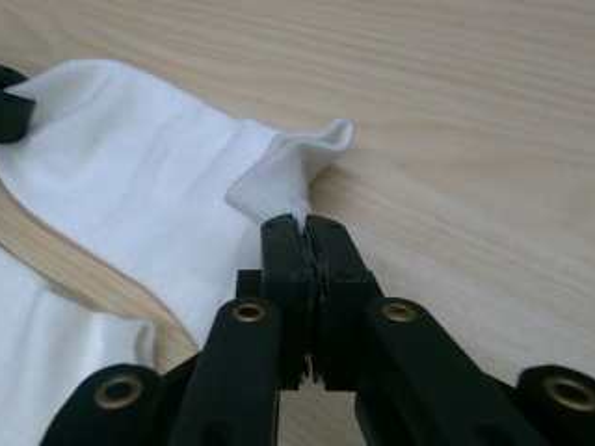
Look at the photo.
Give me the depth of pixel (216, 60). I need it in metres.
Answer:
Roughly 0.198 metres.
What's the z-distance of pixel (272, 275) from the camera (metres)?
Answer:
Looks like 0.077 metres.
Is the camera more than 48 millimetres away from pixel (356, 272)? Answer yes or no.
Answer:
yes
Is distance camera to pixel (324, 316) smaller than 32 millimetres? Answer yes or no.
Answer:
no
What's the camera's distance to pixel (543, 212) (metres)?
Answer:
The camera is 0.144 metres from pixel (543, 212).
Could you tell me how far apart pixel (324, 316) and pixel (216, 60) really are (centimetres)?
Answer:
About 16.3 centimetres, straight-line.
